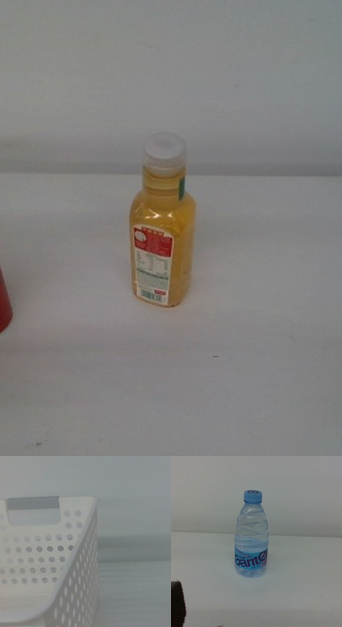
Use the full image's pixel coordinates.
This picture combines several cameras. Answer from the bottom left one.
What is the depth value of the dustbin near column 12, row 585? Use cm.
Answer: 51.8
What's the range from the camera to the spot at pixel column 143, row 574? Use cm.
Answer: 55.8
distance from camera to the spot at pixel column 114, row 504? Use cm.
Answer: 60.5
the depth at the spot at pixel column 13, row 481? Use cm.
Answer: 60.8
